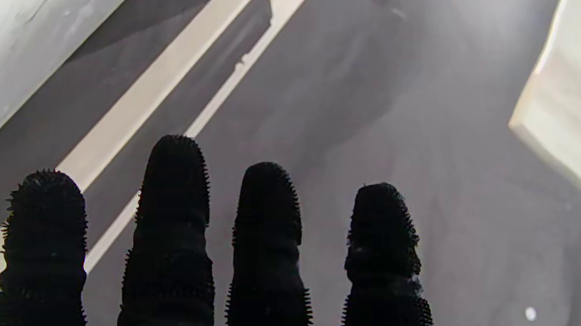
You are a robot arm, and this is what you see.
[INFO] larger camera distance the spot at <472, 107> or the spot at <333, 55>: the spot at <472, 107>
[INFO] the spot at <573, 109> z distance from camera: 94.5 centimeters
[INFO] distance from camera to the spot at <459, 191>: 76.3 centimeters
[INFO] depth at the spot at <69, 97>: 51.0 centimeters
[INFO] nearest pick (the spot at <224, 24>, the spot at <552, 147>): the spot at <224, 24>
